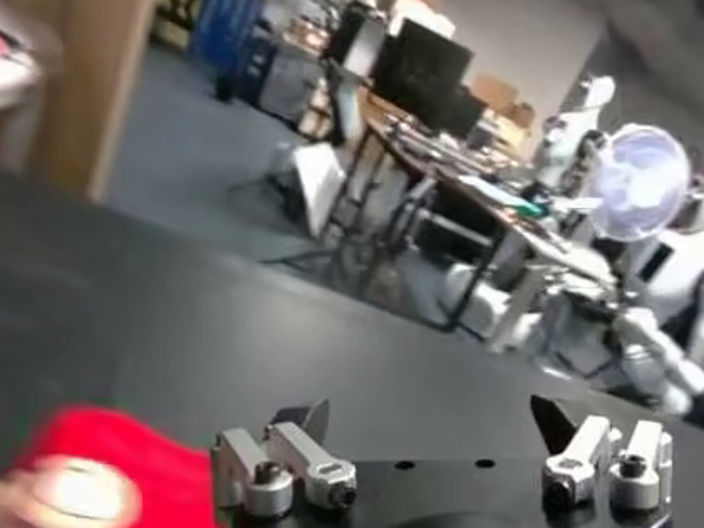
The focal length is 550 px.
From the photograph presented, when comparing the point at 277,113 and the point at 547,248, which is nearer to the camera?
the point at 547,248

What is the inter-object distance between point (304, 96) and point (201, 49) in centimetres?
167.2

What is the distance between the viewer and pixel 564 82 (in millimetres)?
5970

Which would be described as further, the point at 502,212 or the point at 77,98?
the point at 502,212

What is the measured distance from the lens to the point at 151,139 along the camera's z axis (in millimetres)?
3495

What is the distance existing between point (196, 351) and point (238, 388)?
4.5 cm

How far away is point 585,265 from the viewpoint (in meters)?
1.591

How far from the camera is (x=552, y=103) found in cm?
609.4

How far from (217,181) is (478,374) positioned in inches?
117.10

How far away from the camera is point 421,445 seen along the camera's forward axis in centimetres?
43.8

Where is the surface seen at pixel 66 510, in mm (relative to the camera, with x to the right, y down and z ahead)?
(-109, 94, 220)

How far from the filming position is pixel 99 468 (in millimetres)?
243

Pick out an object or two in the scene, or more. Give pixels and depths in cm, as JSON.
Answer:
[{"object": "red shirt", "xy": [173, 513], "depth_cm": 27.3}]

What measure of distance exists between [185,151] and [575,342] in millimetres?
2821

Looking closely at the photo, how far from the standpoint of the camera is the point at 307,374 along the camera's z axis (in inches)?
18.10

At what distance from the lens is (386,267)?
3269mm

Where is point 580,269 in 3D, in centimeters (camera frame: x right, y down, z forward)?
(67.7, 1.4, 156.6)
